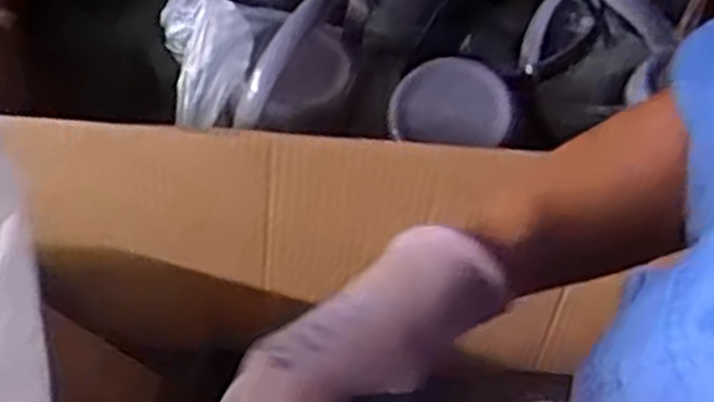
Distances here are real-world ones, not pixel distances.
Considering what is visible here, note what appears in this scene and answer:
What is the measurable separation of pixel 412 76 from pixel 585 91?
0.169 metres

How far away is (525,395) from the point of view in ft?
2.784

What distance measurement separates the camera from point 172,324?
734 millimetres

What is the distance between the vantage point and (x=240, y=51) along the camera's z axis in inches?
25.71

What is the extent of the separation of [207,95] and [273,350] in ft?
1.093

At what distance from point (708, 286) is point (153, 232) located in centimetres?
46.3

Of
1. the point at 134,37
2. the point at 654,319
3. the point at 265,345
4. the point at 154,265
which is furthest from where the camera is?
the point at 134,37

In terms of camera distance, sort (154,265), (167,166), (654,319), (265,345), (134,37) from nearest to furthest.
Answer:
(654,319) < (265,345) < (167,166) < (154,265) < (134,37)

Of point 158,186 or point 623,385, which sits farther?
point 158,186

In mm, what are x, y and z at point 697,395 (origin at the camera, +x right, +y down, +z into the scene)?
(105, 61, 289)

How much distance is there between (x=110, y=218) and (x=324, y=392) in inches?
14.40

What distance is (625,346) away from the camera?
31.9 centimetres

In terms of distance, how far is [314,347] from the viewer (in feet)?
1.158

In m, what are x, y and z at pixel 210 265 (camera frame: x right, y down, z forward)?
(-0.117, 0.052, 0.696)

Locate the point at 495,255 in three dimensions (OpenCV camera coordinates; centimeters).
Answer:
(5.8, 2.3, 38.4)

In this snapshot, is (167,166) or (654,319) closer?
(654,319)

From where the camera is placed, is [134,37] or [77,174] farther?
[134,37]

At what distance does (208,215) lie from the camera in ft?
2.152

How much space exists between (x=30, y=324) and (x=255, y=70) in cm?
42.2

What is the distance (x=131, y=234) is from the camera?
26.43 inches

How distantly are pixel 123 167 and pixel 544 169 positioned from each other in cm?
32.4

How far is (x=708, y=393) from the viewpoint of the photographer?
0.286m

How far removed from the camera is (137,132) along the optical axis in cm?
60.6
